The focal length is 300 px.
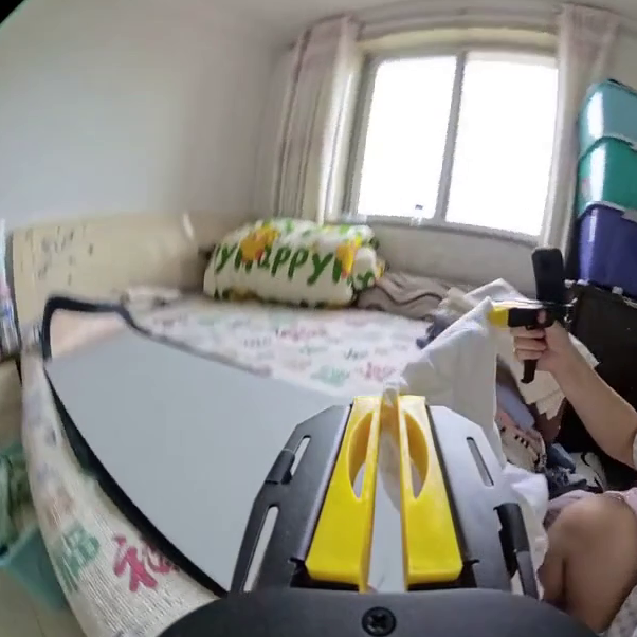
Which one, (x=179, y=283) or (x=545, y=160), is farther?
(x=179, y=283)

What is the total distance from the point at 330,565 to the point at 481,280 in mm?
1702

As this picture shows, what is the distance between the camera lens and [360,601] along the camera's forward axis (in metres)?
0.04

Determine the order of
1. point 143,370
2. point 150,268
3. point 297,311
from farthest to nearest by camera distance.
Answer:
point 150,268
point 297,311
point 143,370

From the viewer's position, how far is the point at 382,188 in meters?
1.97

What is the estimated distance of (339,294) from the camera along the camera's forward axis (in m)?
1.47

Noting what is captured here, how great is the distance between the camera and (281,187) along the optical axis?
6.860ft

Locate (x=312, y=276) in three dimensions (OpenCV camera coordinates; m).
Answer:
(-0.031, -0.203, 1.468)

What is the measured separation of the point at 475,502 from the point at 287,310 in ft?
4.66

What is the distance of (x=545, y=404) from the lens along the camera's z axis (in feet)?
1.52

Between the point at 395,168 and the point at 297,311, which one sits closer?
the point at 297,311

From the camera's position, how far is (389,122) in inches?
73.82

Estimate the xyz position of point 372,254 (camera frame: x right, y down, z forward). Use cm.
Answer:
(27.4, -34.1, 154.9)

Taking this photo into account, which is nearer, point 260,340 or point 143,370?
point 143,370

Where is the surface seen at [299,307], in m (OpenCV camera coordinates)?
(-0.095, -0.058, 1.545)

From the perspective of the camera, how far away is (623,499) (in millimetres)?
217

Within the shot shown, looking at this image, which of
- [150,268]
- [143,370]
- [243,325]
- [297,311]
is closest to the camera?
[143,370]

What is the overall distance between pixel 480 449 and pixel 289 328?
3.491ft

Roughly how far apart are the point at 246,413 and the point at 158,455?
0.18m

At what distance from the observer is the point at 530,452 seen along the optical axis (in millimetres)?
458

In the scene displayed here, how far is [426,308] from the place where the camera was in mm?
1374

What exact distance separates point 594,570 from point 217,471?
56.7cm

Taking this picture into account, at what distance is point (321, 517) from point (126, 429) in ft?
1.89
